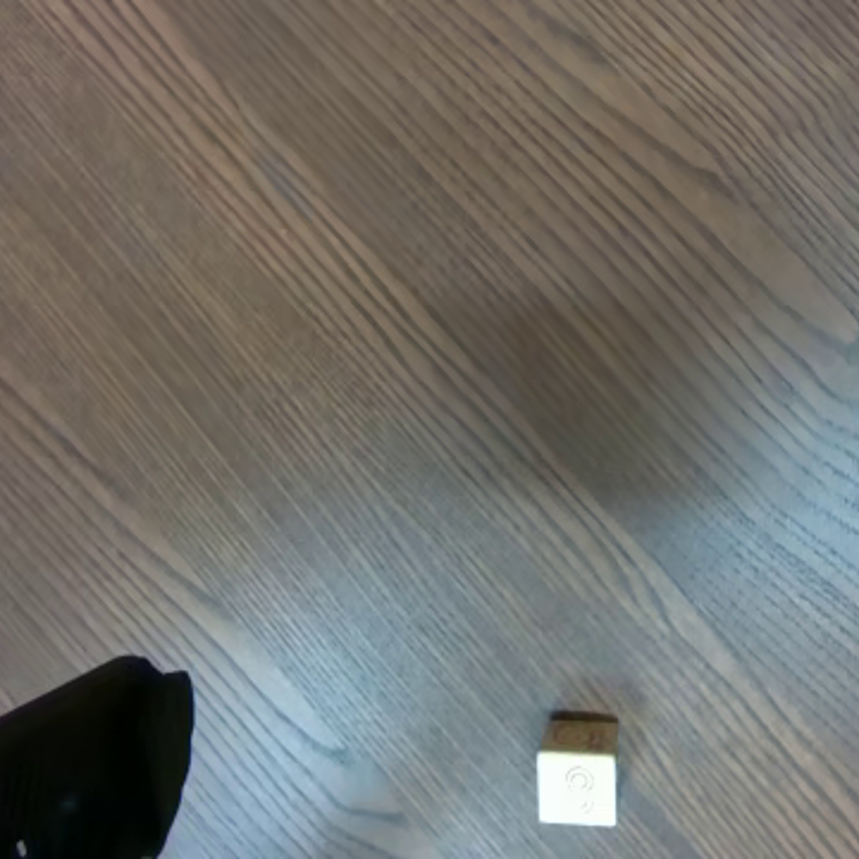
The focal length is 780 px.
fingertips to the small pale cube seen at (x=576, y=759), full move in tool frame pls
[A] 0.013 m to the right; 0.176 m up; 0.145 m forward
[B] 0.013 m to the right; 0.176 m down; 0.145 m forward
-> [B]
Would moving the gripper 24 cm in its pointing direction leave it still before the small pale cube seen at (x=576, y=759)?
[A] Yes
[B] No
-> [B]
